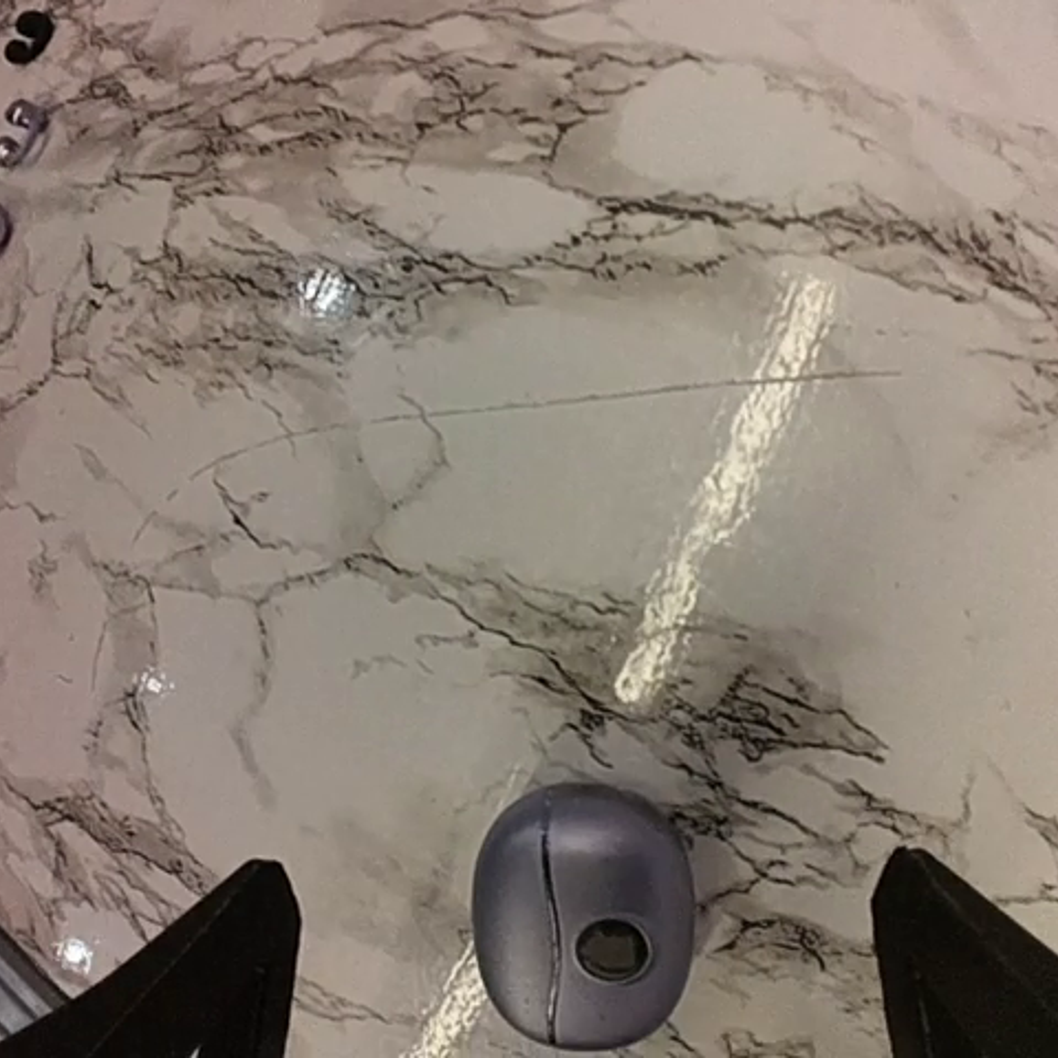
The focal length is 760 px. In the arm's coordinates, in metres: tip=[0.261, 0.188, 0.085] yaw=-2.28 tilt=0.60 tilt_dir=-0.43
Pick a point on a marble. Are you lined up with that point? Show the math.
Marble: at (748, 413)
Where the gripper would land if it went straight down: (638, 810)
Gap right in the picture: about 0.025 m
Gap up in the picture: about 0.085 m
Picture right, in the arm's axes = (cos(yaw), sin(yaw)) = (cos(-2.28), sin(-2.28)) = (-0.651, -0.759)
Picture up, in the arm's axes = (-sin(yaw), cos(yaw)) = (0.759, -0.651)
Move = gap right * picture right + gap up * picture up = 0.025 * (-0.651, -0.759) + 0.085 * (0.759, -0.651) = (0.048, -0.074) m
Goal = tip + move = (0.261, 0.188) + (0.048, -0.074) = (0.309, 0.114) m
Length of the move = sqrt(0.048^2 + (-0.074)^2) = 0.088 m
Lined up (within 0.02 m)? 0.088 >= 0.02, so no
